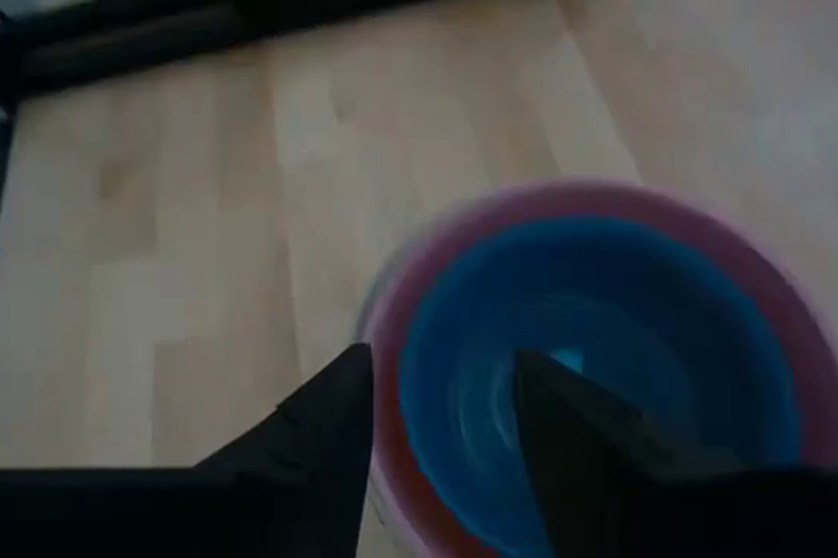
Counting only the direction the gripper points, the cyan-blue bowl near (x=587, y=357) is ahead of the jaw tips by 82 mm.
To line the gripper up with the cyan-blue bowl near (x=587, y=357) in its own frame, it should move 70 mm to the right and 43 mm down.
